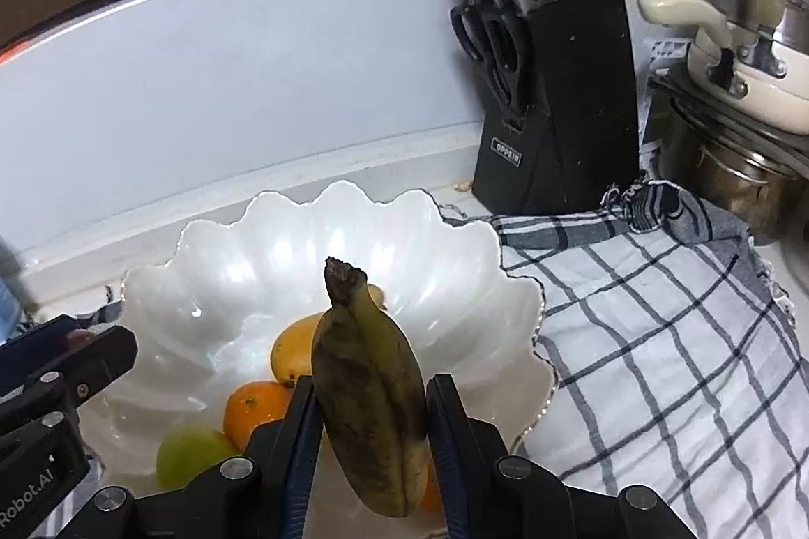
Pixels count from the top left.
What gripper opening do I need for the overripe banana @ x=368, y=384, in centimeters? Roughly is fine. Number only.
3

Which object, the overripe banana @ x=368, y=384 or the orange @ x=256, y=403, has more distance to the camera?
orange

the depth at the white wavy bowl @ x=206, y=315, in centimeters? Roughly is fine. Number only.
31

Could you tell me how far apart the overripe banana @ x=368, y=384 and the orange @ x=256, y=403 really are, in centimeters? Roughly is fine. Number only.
15

